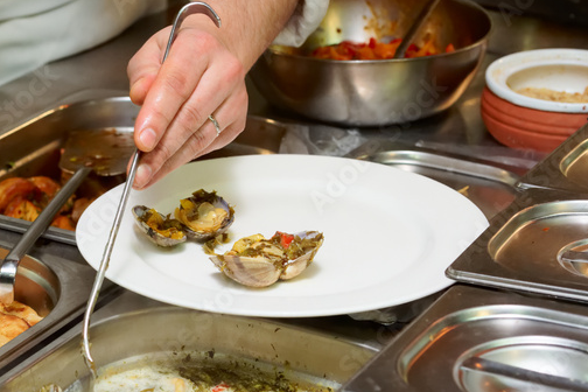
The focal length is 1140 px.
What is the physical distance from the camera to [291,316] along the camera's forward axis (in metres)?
1.05

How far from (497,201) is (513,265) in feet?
1.04

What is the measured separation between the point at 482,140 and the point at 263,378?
53 cm

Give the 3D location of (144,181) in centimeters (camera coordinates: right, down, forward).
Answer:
(-15, -1, 114)

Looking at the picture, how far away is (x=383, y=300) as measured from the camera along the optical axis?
3.44 ft

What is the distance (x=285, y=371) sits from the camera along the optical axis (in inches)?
44.5

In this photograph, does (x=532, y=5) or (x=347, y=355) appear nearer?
(x=347, y=355)

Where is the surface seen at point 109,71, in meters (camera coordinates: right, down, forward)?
(-0.28, -0.19, 1.70)

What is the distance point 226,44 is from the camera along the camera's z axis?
1246 mm

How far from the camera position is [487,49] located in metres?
1.80

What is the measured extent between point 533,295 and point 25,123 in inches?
31.1

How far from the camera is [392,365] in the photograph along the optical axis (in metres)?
0.89

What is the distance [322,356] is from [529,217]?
253 mm

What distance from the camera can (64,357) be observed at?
106 cm

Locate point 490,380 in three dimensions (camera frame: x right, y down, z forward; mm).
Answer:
(157, 148, 920)

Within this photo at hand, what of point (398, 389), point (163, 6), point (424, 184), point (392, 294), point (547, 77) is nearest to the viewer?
point (398, 389)

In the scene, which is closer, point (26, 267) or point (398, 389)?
point (398, 389)

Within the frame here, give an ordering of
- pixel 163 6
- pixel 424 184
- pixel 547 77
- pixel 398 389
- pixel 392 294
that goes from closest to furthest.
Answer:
pixel 398 389, pixel 392 294, pixel 424 184, pixel 547 77, pixel 163 6

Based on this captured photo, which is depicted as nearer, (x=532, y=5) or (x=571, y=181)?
(x=571, y=181)

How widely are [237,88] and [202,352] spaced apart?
0.93ft

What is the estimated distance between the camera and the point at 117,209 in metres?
1.20

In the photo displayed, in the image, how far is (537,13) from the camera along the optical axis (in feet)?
6.38

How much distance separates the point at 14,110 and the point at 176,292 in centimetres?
62
